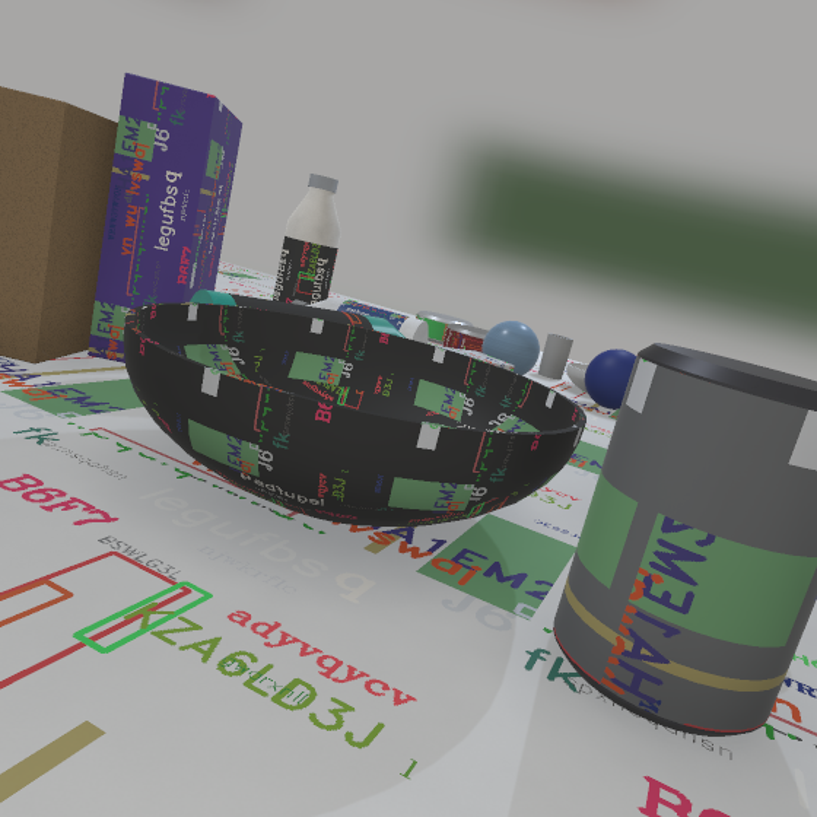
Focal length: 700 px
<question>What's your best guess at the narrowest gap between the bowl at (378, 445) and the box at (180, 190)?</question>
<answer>8.9 centimetres</answer>
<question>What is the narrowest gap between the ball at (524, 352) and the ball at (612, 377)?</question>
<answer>5.7 centimetres</answer>
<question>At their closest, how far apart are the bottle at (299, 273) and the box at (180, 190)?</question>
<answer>15.7 centimetres</answer>
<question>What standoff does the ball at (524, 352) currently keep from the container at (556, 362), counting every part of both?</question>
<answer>7.4 centimetres</answer>
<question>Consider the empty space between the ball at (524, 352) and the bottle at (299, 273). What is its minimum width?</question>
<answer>18.6 centimetres</answer>
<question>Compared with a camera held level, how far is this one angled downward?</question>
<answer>13°</answer>
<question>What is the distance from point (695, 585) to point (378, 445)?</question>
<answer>10.6 centimetres</answer>
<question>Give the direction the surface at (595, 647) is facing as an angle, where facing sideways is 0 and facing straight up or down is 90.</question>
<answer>0°</answer>
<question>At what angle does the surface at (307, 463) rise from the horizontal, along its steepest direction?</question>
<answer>65°</answer>
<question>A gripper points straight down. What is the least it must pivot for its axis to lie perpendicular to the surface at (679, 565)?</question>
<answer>90°</answer>
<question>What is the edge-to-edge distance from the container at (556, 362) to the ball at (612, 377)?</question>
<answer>10.2 centimetres</answer>
